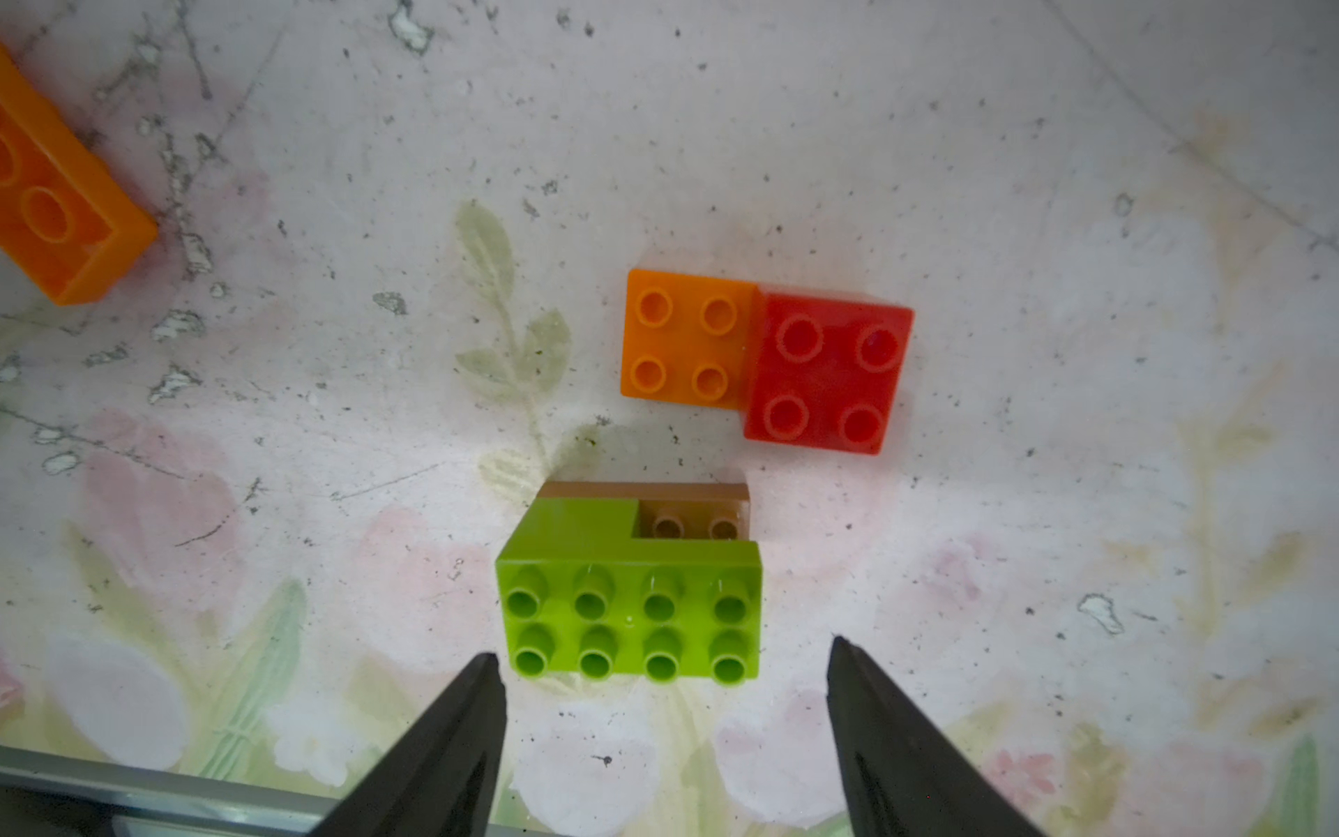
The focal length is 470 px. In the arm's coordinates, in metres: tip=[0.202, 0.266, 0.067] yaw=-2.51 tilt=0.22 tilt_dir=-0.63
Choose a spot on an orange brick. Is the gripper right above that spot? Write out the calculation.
Orange brick: pixel (685, 321)
Spot straight below the gripper: (670, 625)
Error right in the image ≈ 0.002 m
Error up in the image ≈ 0.063 m
Image right, in the arm's axes = (cos(yaw), sin(yaw)) = (cos(-2.51), sin(-2.51)) = (-0.807, -0.590)
Image up, in the arm's axes = (-sin(yaw), cos(yaw)) = (0.590, -0.807)
Move = error right · image right + error up · image up = 0.002 · (-0.807, -0.590) + 0.063 · (0.590, -0.807) = (0.036, -0.052) m
Target = tip + move = (0.202, 0.266) + (0.036, -0.052) = (0.238, 0.214) m
Distance to move = √(0.036² + (-0.052)²) = 0.063 m
Lined up (within 0.02 m)? 0.063 ≥ 0.02, so no
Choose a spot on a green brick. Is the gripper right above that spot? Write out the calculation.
Green brick: pixel (616, 602)
Spot straight below the gripper: (670, 625)
Error right in the image ≈ -0.013 m
Error up in the image ≈ 0.004 m
Image right, in the arm's axes = (cos(yaw), sin(yaw)) = (cos(-2.51), sin(-2.51)) = (-0.807, -0.590)
Image up, in the arm's axes = (-sin(yaw), cos(yaw)) = (0.590, -0.807)
Move = error right · image right + error up · image up = -0.013 · (-0.807, -0.590) + 0.004 · (0.590, -0.807) = (0.013, 0.004) m
Target = tip + move = (0.202, 0.266) + (0.013, 0.004) = (0.215, 0.270) m
Distance to move = √(0.013² + 0.004²) = 0.014 m
Lined up (within 0.02 m)? 0.014 < 0.02, so yes
